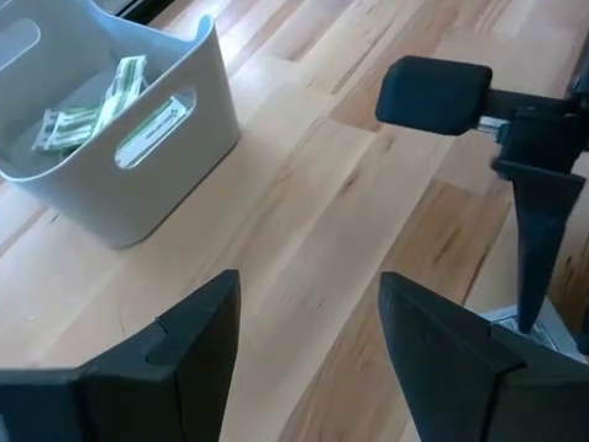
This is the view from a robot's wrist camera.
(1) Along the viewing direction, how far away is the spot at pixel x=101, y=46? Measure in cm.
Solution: 33.7
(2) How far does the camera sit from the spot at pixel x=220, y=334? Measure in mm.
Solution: 79
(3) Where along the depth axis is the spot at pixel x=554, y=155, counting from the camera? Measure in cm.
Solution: 16.2
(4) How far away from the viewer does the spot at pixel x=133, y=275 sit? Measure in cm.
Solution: 23.7
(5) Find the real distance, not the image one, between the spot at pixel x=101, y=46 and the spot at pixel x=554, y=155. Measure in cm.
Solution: 34.6
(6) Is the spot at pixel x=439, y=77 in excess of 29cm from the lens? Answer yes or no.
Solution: no
